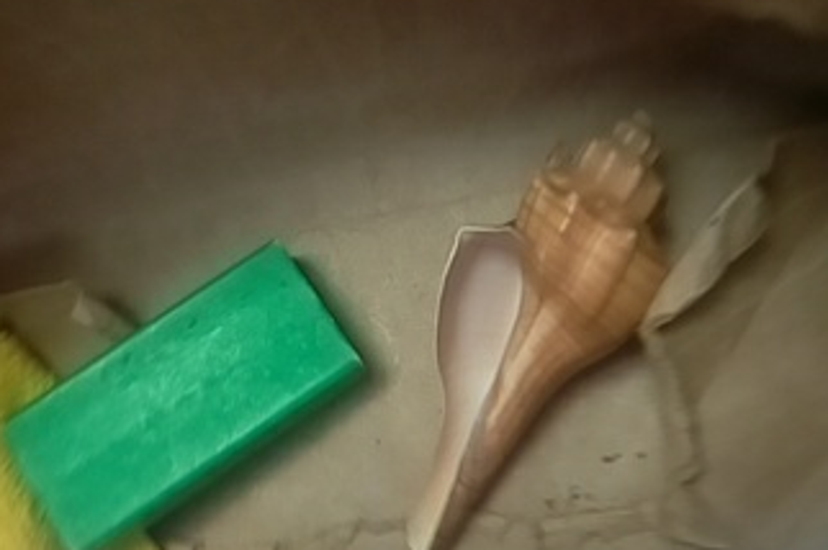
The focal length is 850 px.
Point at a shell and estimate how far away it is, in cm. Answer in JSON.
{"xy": [546, 294], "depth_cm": 13.6}
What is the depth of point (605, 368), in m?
0.157
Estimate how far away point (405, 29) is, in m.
0.152
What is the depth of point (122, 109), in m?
0.159
